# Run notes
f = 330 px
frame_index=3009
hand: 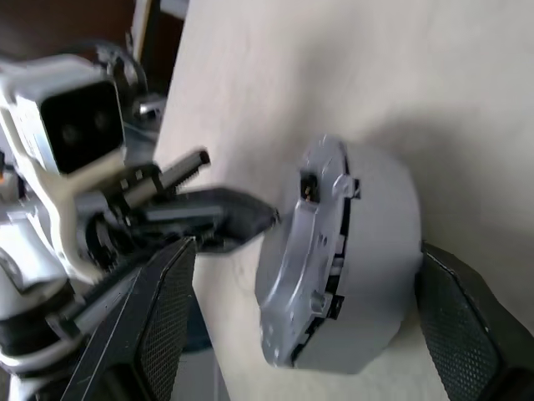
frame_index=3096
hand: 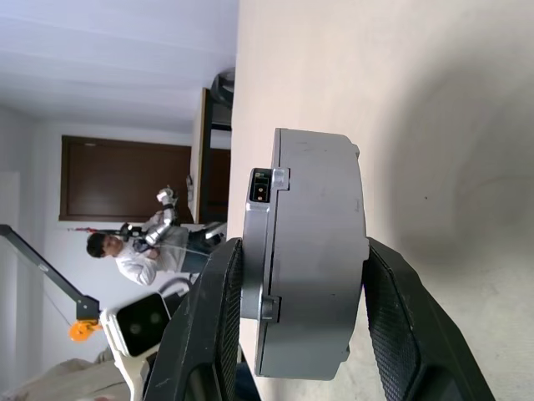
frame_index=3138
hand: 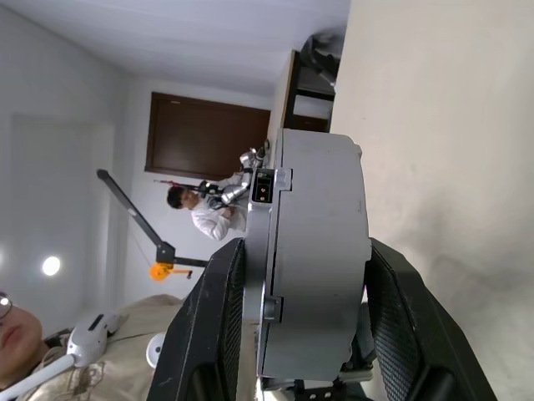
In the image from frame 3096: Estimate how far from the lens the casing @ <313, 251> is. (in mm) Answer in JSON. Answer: {"result_mm": 85}
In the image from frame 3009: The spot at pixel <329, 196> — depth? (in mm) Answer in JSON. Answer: {"result_mm": 97}
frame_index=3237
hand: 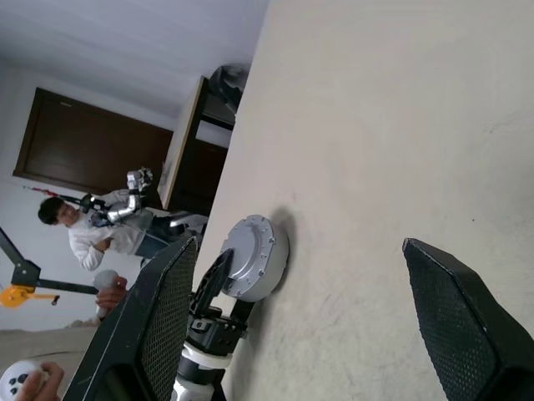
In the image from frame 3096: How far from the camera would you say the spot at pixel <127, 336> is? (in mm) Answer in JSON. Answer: {"result_mm": 246}
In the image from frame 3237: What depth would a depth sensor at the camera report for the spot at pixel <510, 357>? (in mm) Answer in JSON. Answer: {"result_mm": 60}
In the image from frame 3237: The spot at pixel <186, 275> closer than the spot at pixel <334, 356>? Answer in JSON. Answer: {"result": true}
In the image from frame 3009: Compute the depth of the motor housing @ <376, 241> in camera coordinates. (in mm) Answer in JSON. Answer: {"result_mm": 89}
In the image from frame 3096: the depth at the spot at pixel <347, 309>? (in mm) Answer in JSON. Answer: {"result_mm": 85}
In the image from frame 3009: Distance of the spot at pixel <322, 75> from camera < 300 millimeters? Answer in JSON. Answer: {"result": true}
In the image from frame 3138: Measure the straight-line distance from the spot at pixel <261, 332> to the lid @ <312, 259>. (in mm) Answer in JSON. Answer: {"result_mm": 26}
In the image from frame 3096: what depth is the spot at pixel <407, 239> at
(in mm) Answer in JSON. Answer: {"result_mm": 166}
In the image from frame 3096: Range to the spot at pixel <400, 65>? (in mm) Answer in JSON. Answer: {"result_mm": 183}
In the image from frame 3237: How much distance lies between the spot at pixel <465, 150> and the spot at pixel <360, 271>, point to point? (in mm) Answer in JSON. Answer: {"result_mm": 106}
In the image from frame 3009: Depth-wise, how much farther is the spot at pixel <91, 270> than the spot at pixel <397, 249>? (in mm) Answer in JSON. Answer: {"result_mm": 81}
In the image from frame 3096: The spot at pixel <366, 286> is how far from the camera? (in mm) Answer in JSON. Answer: {"result_mm": 91}
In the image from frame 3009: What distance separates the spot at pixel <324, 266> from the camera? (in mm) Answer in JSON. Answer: {"result_mm": 89}
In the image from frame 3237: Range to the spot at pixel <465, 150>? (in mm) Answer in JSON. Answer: {"result_mm": 187}
